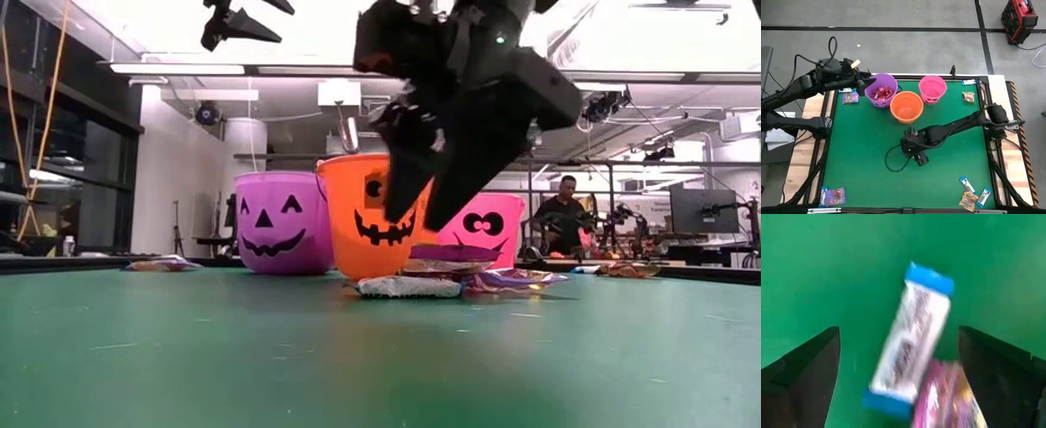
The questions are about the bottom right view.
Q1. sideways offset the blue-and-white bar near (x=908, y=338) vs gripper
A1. right by 7 mm

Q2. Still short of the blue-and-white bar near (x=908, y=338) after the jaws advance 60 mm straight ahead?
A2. no

